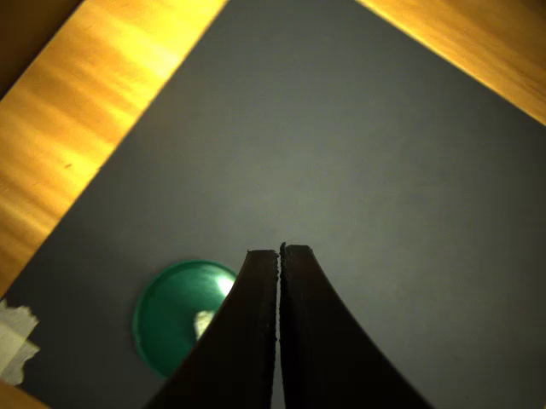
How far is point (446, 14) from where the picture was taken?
Seen from the camera, point (446, 14) lies at a depth of 347 mm.
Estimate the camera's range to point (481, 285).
The camera's distance to point (481, 285) comes out to 324 mm.
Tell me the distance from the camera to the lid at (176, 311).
The camera's distance to the lid at (176, 311) comes out to 306 mm.
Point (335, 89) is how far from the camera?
Relative to the camera, point (335, 89) sits at a depth of 330 mm.
